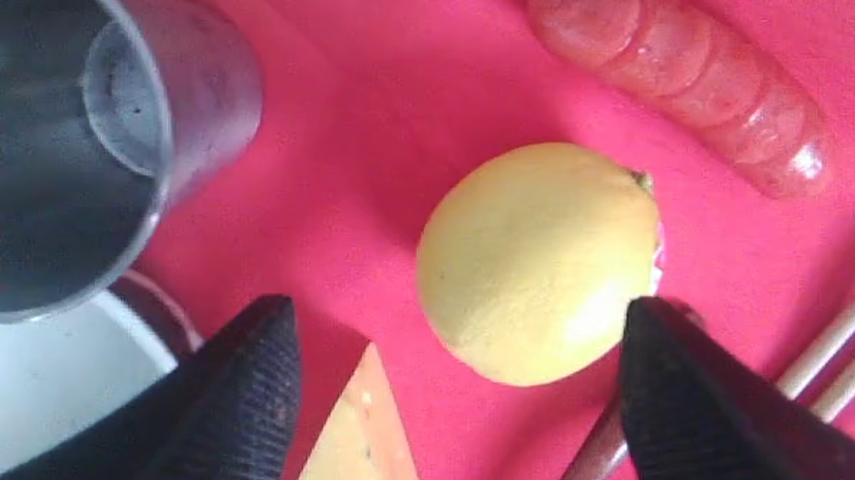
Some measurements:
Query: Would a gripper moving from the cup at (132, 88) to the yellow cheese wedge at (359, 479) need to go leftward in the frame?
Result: no
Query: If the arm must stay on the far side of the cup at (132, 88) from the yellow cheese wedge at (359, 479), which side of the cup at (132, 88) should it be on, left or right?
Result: left
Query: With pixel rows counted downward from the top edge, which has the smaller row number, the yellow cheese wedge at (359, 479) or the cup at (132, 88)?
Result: the cup
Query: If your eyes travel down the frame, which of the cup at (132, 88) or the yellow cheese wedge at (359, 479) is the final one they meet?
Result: the yellow cheese wedge
